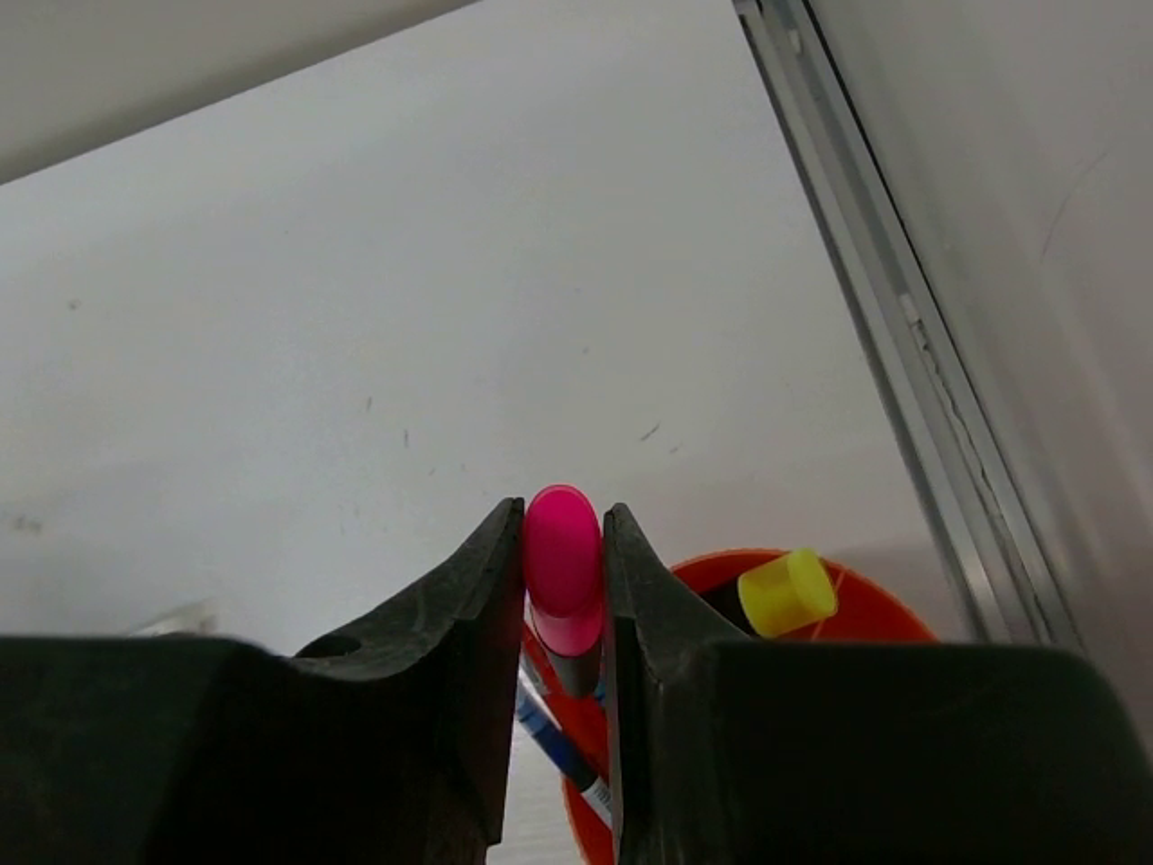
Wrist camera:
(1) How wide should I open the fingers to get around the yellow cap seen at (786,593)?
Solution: 34 mm
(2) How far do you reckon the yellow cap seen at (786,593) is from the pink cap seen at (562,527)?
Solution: 155 mm
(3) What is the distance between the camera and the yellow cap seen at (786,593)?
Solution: 258 mm
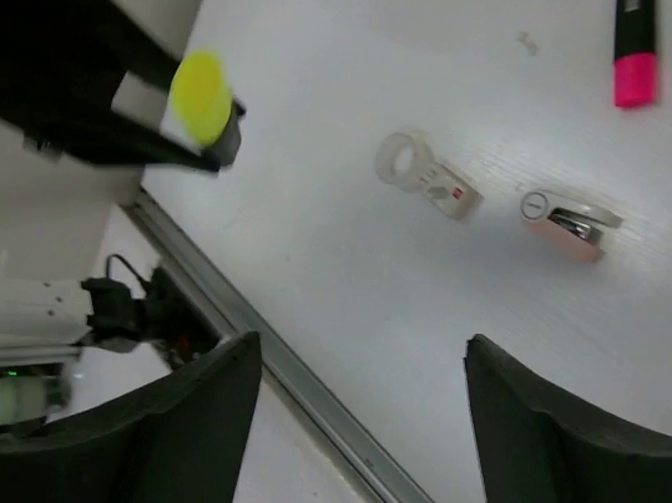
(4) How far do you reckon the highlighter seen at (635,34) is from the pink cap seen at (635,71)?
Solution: 28 mm
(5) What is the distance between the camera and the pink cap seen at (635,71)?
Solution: 344 mm
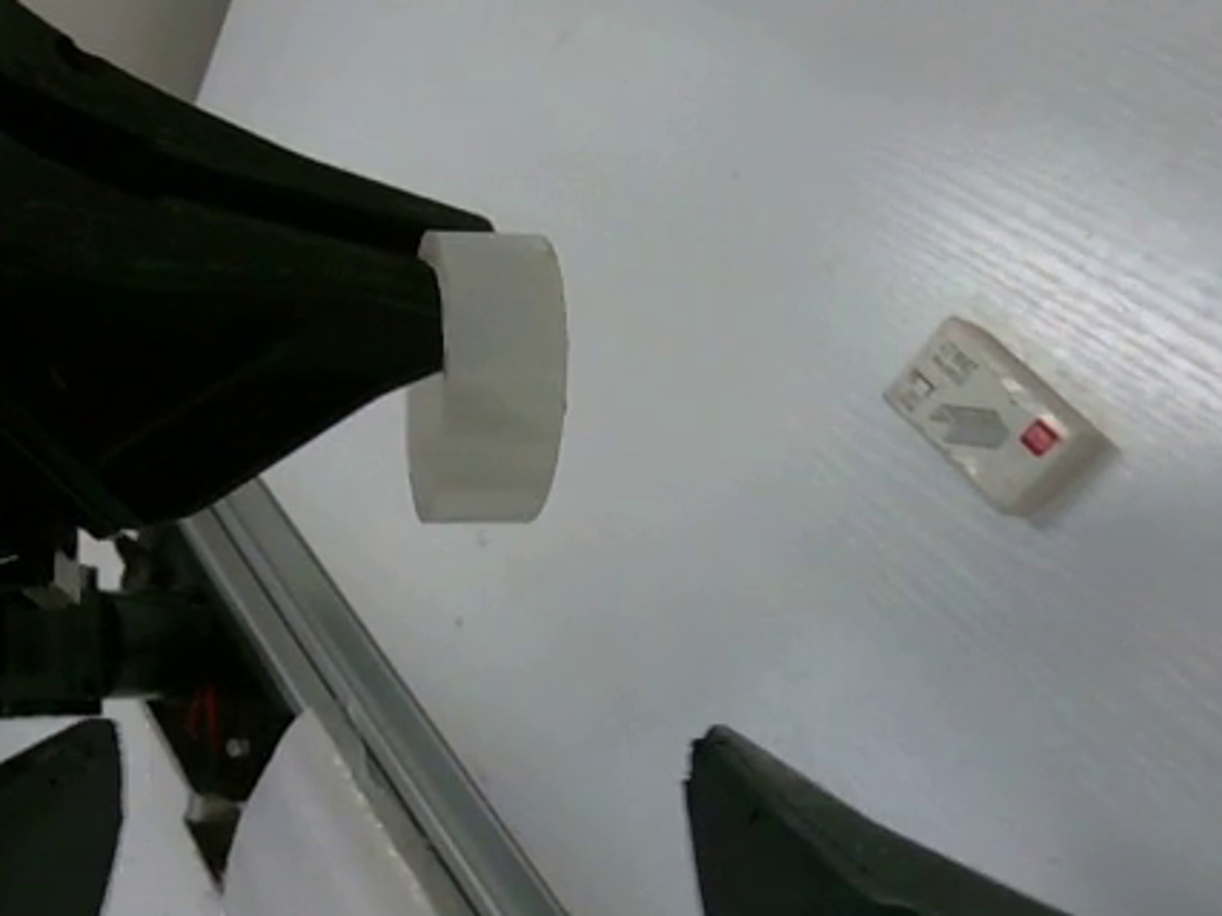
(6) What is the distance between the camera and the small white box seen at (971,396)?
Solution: 322 mm
